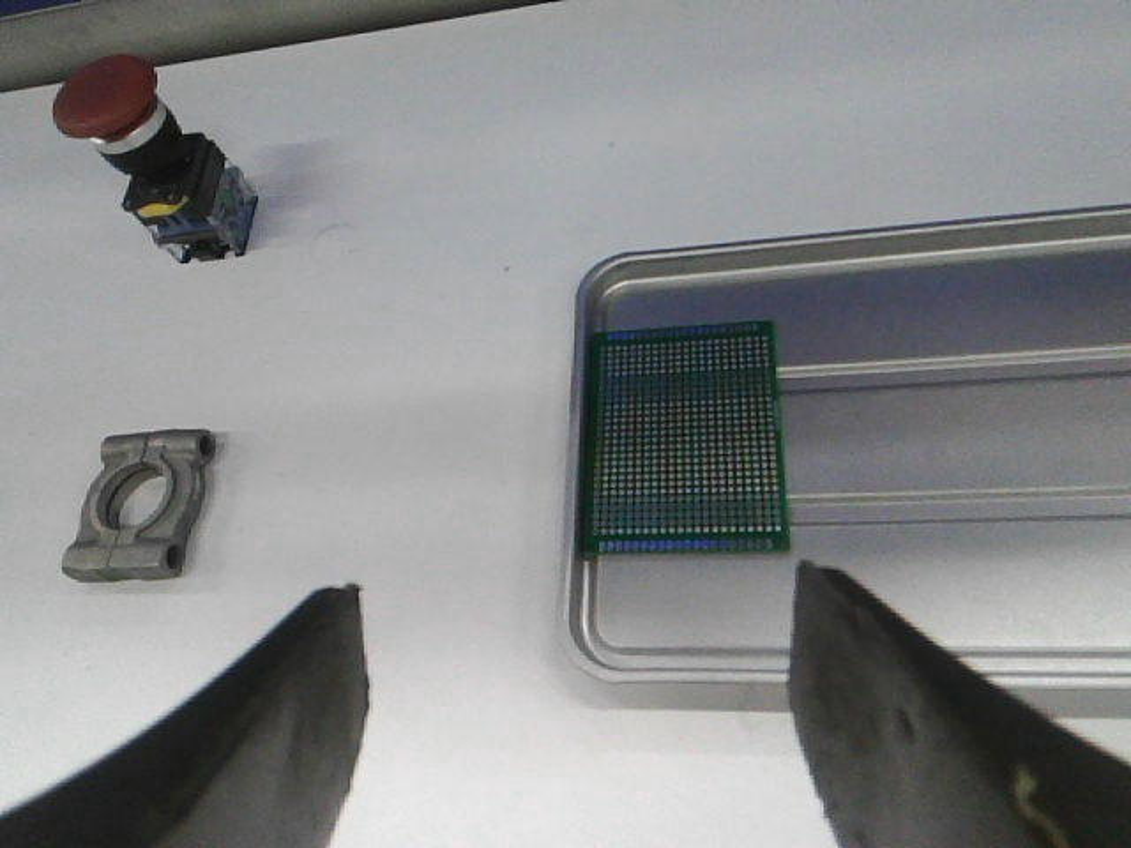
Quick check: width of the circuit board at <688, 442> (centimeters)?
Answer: 6.2 cm
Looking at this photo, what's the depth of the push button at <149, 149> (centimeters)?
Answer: 31.5 cm
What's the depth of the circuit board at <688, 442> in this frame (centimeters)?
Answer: 27.1 cm
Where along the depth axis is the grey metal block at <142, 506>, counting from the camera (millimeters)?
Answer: 304 mm
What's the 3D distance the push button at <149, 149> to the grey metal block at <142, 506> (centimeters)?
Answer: 12.7 cm
